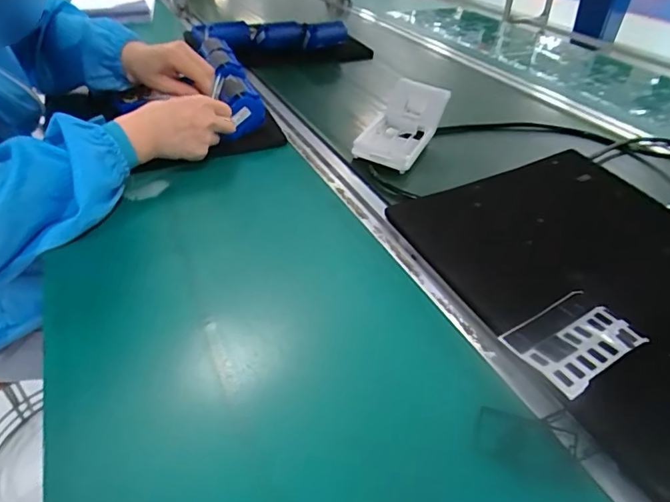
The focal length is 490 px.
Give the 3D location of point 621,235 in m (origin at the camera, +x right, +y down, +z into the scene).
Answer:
(0.272, -0.015, 0.462)

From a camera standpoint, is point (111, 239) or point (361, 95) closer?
point (111, 239)

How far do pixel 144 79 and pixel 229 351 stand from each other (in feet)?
1.311

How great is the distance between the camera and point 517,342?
362mm

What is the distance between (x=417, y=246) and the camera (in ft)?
1.574

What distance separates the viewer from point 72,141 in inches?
18.62

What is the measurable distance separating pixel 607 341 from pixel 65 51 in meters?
0.740

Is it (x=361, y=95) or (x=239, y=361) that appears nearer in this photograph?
(x=239, y=361)

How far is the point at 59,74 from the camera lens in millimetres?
729

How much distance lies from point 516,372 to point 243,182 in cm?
37.2

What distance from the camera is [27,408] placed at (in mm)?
1082

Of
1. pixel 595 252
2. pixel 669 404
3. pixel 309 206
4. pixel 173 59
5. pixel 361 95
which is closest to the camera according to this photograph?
pixel 669 404

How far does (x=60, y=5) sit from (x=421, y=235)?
64.8 centimetres

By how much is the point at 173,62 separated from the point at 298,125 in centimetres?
18.3

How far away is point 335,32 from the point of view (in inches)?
36.27

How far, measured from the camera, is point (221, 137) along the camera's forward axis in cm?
60.2

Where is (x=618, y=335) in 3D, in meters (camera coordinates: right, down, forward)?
(0.210, 0.062, 0.360)

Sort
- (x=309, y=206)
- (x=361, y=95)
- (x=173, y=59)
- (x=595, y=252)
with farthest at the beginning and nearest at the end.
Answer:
(x=361, y=95), (x=173, y=59), (x=309, y=206), (x=595, y=252)

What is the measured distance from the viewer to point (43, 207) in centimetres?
47.9

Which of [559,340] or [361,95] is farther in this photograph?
[361,95]

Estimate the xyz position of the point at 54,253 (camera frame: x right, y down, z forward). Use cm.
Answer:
(-26.5, 0.2, 45.9)

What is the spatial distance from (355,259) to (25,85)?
1.601 feet

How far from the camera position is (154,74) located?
633 mm
